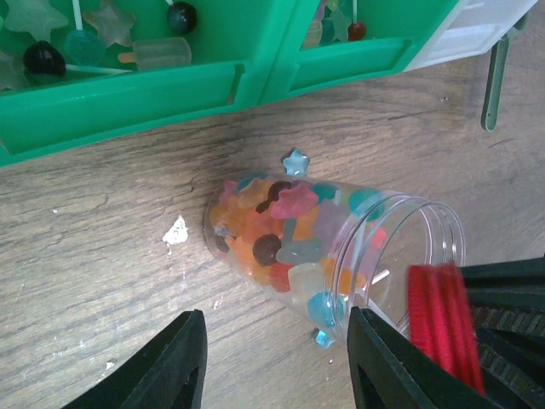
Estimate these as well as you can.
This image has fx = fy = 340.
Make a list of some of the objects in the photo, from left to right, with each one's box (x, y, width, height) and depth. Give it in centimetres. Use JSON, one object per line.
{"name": "green plastic bin", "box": [0, 0, 456, 166], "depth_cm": 14.1}
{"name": "dark brown round candy", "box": [167, 2, 31, 33], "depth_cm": 15.7}
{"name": "clear plastic jar", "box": [205, 173, 260, 169], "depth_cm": 12.7}
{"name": "orange candy", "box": [209, 204, 20, 24], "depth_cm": 18.5}
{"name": "dark brown round candy", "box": [214, 234, 16, 19], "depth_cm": 18.3}
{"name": "pink star candy", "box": [219, 181, 19, 23], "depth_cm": 18.9}
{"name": "orange candy", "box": [225, 196, 22, 41], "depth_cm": 17.2}
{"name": "orange candy", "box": [226, 237, 44, 48], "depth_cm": 16.4}
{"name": "orange candy", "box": [238, 178, 34, 32], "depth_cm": 17.1}
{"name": "orange candy", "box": [242, 209, 42, 35], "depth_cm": 15.8}
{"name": "dark brown round candy", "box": [252, 233, 29, 34], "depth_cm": 15.0}
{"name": "dark brown round candy", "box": [255, 200, 16, 14], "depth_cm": 16.1}
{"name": "dark brown round candy", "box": [267, 181, 25, 21], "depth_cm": 16.3}
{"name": "pink star candy", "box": [270, 183, 48, 36], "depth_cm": 14.9}
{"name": "blue star candy", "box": [282, 149, 28, 27], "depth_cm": 22.8}
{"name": "orange candy", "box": [292, 205, 28, 36], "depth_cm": 13.7}
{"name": "orange candy", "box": [319, 258, 47, 37], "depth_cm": 12.4}
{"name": "green plastic handle", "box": [481, 34, 29, 98], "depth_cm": 32.5}

